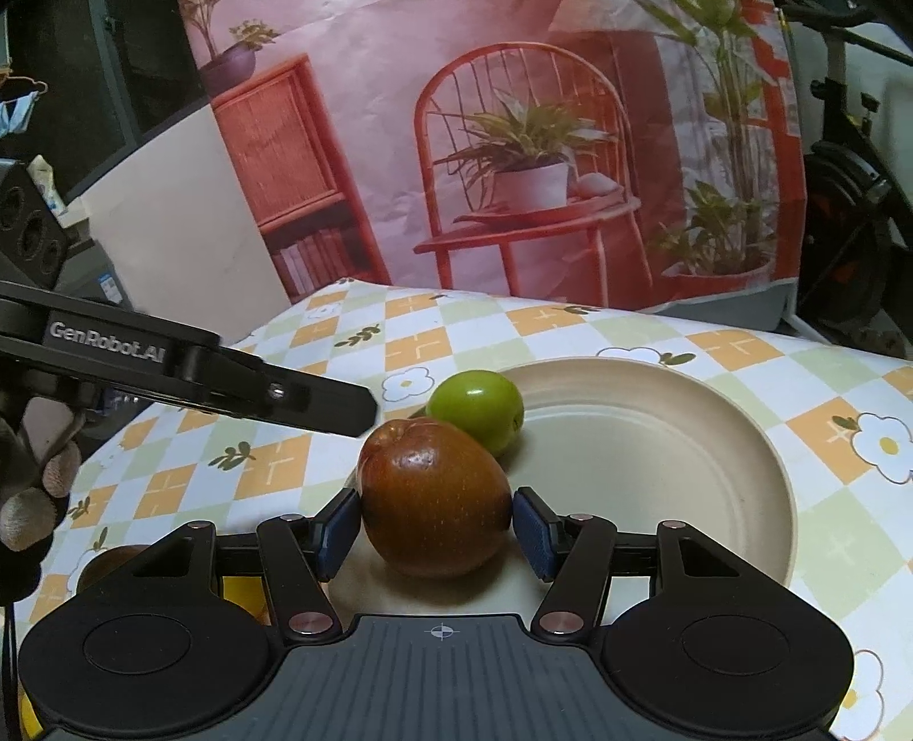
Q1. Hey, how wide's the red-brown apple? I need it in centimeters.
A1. ~4.8 centimetres.

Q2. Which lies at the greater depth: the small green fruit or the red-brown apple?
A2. The small green fruit.

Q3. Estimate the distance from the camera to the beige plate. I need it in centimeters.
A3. ~18.0 centimetres.

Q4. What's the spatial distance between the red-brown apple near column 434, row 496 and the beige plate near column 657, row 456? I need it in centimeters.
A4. ~11.8 centimetres.

